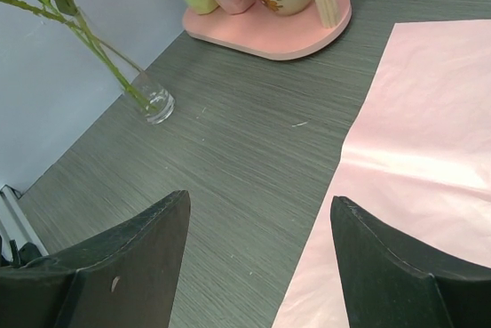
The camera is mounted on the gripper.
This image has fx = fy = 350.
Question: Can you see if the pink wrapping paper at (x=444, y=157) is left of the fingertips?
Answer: No.

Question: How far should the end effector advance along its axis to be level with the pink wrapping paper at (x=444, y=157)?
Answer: 0.166 m.

